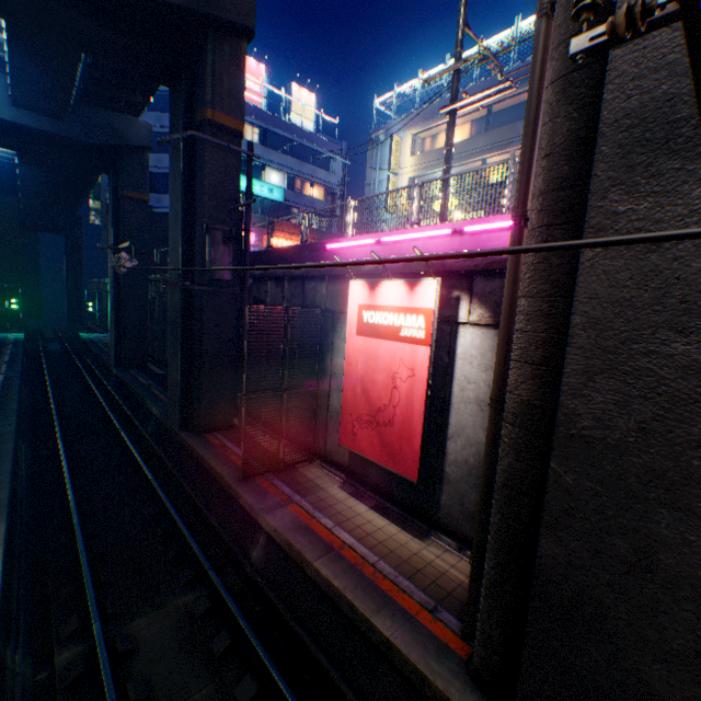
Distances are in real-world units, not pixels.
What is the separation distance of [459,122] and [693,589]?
26.4 metres

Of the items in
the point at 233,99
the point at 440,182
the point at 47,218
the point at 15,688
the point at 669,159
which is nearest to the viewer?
the point at 669,159

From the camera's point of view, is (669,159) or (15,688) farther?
(15,688)

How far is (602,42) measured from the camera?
74.0 inches

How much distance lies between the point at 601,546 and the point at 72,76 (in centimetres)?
2269

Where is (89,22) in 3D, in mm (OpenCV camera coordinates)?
(-7441, -9345, 9984)

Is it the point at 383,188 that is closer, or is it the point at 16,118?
the point at 16,118

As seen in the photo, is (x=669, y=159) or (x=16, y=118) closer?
(x=669, y=159)

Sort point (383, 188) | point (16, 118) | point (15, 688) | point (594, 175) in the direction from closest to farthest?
point (594, 175), point (15, 688), point (16, 118), point (383, 188)

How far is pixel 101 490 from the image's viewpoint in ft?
36.3

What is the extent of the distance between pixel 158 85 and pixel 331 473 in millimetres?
20579

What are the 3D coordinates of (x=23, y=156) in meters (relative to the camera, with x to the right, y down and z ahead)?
(-22.85, -13.59, 24.50)

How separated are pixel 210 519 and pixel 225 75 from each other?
14.1 m

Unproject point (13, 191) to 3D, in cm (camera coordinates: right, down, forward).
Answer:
(-3820, -1807, 3975)

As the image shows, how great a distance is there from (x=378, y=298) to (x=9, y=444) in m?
12.5

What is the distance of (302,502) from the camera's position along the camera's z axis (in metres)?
8.95

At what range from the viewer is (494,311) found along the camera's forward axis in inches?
269

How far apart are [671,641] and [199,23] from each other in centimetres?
1683

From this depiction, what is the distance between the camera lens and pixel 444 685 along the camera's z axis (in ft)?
15.7

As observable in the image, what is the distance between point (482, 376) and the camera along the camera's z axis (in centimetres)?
710

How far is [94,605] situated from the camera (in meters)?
6.60

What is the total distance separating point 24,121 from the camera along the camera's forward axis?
58.7 ft

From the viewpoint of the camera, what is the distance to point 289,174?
33906mm
